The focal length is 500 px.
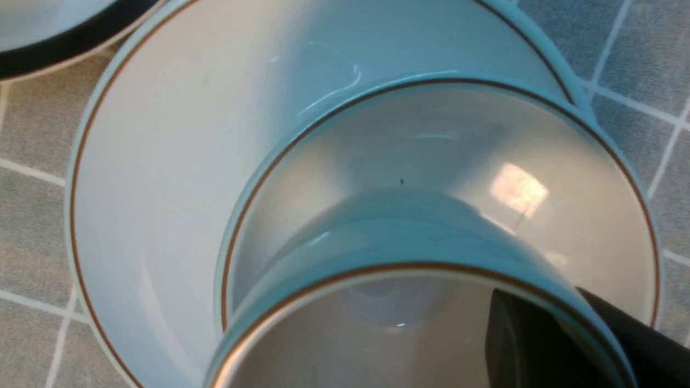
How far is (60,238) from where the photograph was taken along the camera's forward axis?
173 mm

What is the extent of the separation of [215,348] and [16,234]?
7.9 cm

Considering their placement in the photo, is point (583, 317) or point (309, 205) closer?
point (583, 317)

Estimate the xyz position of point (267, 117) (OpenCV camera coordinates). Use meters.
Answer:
(-0.026, -0.025, 0.165)

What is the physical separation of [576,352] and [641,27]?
13.9cm

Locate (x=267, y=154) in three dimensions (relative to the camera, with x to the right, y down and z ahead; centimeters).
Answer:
(-2.6, -1.3, 16.4)

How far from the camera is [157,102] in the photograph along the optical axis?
0.156 metres

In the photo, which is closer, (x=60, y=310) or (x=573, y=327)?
(x=573, y=327)

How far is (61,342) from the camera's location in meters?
0.179

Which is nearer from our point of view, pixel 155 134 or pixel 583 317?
pixel 583 317

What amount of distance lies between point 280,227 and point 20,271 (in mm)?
94

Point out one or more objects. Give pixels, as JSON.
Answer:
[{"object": "bowl", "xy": [551, 161]}, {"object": "cup", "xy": [403, 238]}]

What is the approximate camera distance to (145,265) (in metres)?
0.167

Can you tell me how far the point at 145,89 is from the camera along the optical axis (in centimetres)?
15.3

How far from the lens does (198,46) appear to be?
153 millimetres

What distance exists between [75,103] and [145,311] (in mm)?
74

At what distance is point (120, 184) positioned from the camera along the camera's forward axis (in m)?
0.159

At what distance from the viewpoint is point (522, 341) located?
0.093 metres
